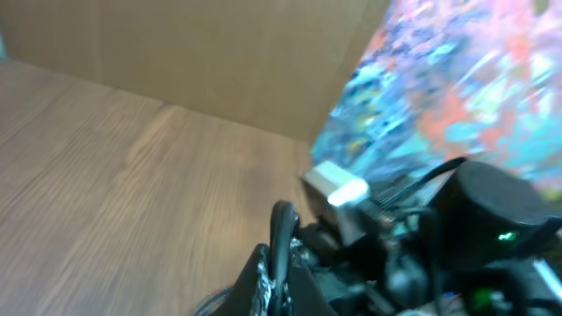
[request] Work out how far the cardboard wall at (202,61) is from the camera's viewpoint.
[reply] The camera is 69.6 centimetres from the cardboard wall at (202,61).
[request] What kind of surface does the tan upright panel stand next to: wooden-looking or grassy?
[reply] Wooden-looking
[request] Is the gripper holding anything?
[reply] No object can be clearly seen in the gripper's grasp.
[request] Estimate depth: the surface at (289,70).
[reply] 71.5 centimetres, roughly.
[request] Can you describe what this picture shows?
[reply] A blurry close-up shows dark mechanical parts and cables in front of a brown wood-like surface, with a tan panel behind and a colourful painted-looking area at the upper right.
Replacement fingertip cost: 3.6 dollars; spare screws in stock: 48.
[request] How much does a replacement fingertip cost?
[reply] 3.6 dollars
